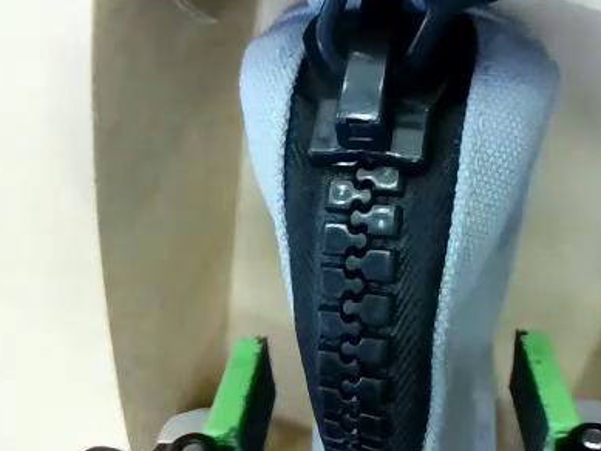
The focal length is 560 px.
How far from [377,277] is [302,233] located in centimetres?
1.7

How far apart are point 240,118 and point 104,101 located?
7.9 centimetres

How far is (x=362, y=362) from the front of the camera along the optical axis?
102 millimetres

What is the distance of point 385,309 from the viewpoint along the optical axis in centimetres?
9.9

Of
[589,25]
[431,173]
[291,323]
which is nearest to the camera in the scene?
[431,173]

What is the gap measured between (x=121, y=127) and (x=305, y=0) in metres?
0.08

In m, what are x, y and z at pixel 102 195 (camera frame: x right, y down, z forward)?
(-0.050, -0.007, 0.135)

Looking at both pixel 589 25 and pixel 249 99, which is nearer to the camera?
pixel 249 99

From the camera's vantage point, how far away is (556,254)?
0.615 feet

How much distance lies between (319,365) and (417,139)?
0.152ft

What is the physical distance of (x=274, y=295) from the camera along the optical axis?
23.5 cm

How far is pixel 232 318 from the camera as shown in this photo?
0.25 metres

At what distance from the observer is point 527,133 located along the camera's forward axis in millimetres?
99

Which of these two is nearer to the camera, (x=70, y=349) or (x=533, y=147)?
(x=533, y=147)

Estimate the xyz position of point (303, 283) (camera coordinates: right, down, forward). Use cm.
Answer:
(0.0, 1.1, 10.5)

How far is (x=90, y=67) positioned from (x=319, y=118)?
55 millimetres

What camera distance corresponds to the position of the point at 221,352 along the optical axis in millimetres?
244

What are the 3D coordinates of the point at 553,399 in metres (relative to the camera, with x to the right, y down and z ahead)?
(0.054, 0.038, 0.110)

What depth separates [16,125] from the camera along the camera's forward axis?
0.13 metres

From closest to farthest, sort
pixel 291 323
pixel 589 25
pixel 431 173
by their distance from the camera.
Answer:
pixel 431 173 < pixel 589 25 < pixel 291 323

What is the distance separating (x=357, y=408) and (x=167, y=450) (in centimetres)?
3.9

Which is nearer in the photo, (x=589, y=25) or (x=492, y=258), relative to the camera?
(x=492, y=258)

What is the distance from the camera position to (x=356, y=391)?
10.4 cm
